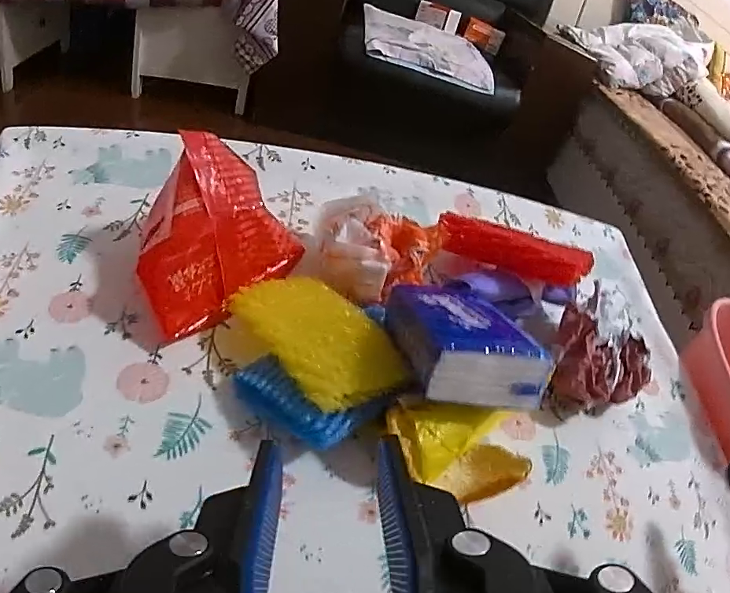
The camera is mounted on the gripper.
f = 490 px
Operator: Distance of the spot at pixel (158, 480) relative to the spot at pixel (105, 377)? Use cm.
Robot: 5
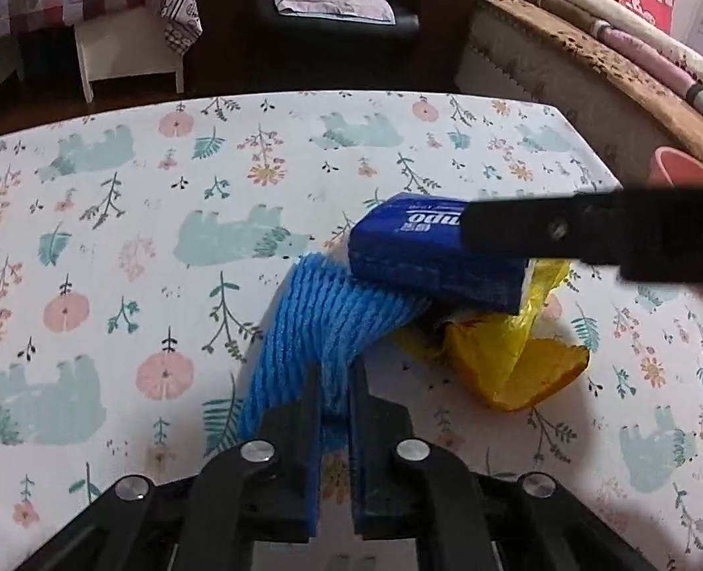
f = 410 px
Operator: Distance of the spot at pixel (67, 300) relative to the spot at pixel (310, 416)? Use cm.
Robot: 13
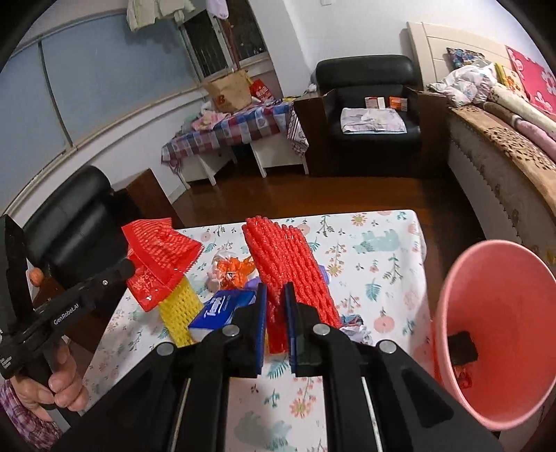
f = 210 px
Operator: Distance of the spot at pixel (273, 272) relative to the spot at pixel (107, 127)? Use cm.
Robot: 181
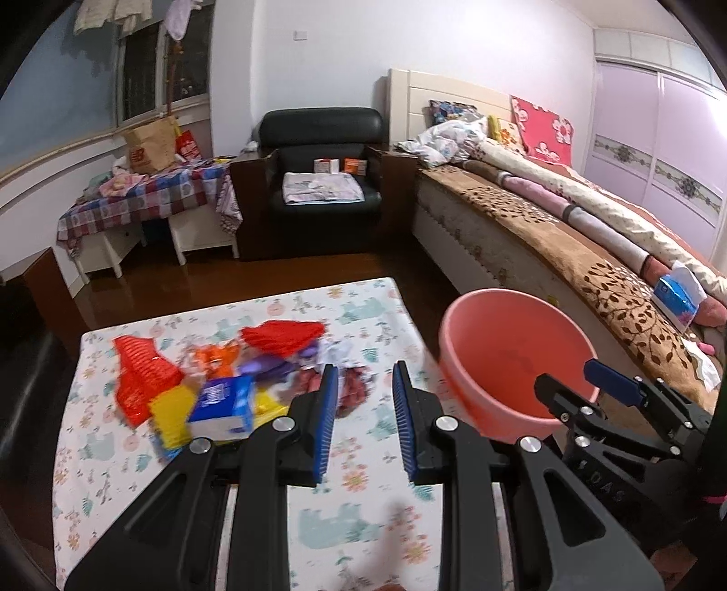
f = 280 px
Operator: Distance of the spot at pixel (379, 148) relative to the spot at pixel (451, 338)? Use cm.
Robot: 142
